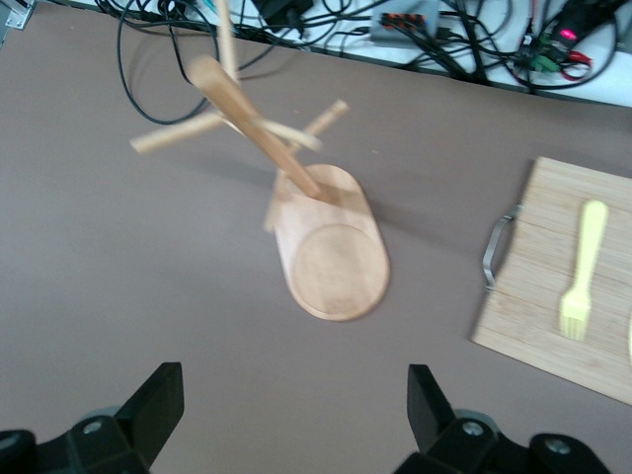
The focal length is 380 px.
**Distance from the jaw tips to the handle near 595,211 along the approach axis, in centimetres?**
27.6 centimetres forward.

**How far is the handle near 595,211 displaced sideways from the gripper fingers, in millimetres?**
Close to 325 millimetres to the right.

